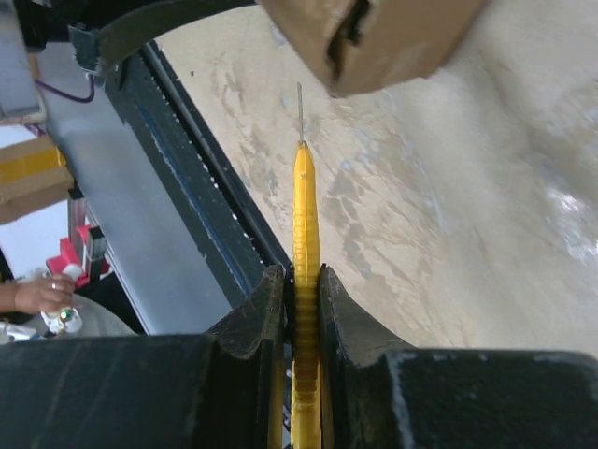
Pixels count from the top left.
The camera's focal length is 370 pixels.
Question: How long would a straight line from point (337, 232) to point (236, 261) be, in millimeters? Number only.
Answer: 169

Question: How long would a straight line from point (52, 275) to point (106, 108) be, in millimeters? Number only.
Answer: 587

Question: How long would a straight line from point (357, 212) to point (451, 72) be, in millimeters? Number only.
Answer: 116

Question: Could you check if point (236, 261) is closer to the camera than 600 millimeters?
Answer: yes

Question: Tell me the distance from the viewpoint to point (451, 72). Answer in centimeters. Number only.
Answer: 19.6

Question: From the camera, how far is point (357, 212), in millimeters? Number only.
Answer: 278

